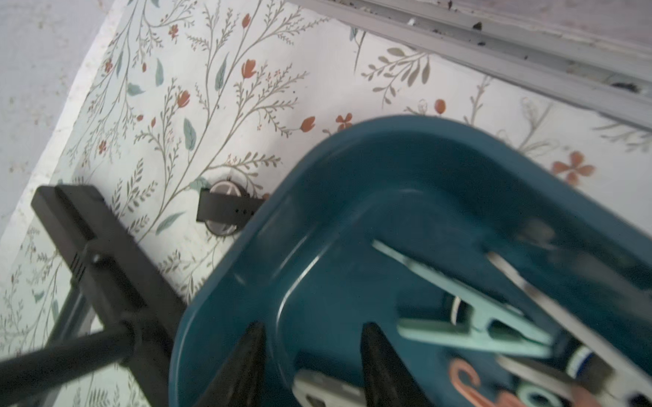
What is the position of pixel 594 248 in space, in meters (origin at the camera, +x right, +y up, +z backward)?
(0.074, -0.011, -0.073)

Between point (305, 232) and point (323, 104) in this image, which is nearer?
point (305, 232)

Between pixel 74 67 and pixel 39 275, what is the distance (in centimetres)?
24.8

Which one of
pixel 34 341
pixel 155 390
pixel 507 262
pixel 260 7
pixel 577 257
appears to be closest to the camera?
pixel 577 257

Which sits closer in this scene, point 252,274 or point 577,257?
point 577,257

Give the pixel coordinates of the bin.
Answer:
(345, 194)

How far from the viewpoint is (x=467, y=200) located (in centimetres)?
11.5

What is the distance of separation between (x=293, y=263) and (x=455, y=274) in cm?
8.7

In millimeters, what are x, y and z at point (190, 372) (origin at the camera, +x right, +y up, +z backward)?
(-61, -70, -110)

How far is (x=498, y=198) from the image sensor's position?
9.2 cm

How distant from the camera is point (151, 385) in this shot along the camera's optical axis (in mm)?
152

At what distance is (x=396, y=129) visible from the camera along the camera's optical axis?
86mm

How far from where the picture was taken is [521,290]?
0.117m

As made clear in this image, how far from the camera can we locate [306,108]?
0.173 meters

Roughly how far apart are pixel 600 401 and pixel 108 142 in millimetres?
399

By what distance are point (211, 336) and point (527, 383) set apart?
0.464 feet

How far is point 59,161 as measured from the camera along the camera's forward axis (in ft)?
0.971

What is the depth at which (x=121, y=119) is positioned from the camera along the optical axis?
0.254 m
